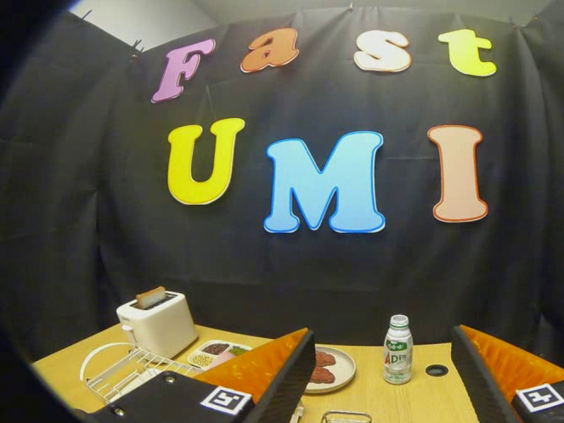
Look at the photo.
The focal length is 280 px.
point <206, 194> depth from viewpoint	0.852 metres
point <172, 148> depth from viewpoint	0.904 metres
point <257, 52> depth from viewpoint	0.840 metres
point <499, 73> depth from viewpoint	0.567 metres
